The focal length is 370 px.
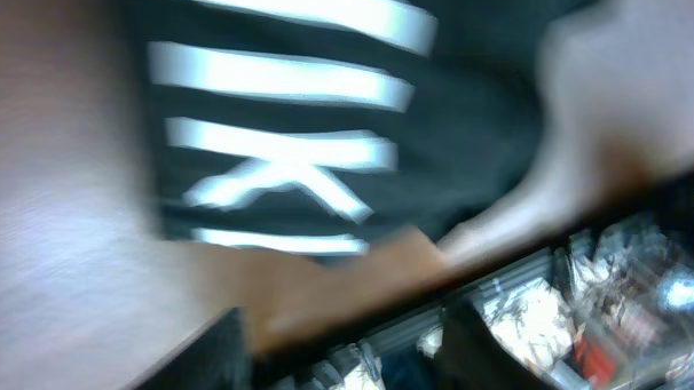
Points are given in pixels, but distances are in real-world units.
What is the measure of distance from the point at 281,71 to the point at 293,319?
0.24 meters

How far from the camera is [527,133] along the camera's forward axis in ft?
0.91

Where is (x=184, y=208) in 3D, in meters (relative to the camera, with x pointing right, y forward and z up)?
(-0.099, 0.227, -0.008)

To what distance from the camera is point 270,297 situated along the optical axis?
1.035ft

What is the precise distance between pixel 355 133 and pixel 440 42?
2.78 inches

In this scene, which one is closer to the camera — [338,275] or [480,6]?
[480,6]

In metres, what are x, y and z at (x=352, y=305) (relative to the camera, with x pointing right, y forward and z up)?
(0.005, 0.364, -0.109)

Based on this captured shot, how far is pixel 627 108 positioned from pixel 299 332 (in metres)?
0.35

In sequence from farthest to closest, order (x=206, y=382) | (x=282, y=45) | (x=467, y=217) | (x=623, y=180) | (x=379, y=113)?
(x=623, y=180)
(x=467, y=217)
(x=379, y=113)
(x=282, y=45)
(x=206, y=382)

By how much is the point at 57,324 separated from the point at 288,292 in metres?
0.17

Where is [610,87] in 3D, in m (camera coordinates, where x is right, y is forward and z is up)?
(0.198, 0.277, 0.081)

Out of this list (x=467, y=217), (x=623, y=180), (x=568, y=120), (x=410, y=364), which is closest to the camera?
(x=568, y=120)

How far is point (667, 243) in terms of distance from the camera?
394 millimetres

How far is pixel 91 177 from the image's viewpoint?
197 mm

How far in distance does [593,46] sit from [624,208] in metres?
0.22

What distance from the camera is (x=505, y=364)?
0.06 meters

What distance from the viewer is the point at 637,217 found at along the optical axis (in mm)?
378

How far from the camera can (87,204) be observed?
0.21 meters

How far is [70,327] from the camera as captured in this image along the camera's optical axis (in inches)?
10.40

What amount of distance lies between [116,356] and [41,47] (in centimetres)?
25.3

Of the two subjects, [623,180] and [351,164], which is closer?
[351,164]

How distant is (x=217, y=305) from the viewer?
300 mm

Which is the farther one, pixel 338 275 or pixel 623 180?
pixel 623 180
